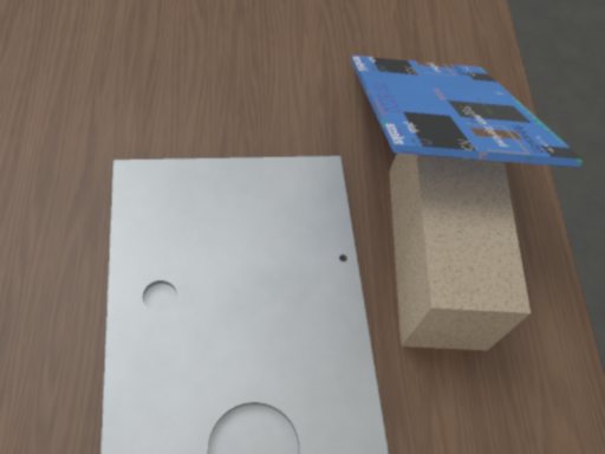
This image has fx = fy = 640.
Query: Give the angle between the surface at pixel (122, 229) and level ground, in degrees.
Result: 0°
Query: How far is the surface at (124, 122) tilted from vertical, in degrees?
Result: 90°
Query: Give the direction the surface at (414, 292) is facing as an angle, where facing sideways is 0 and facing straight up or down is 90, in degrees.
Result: 0°
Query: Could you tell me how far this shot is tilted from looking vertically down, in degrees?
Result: 30°
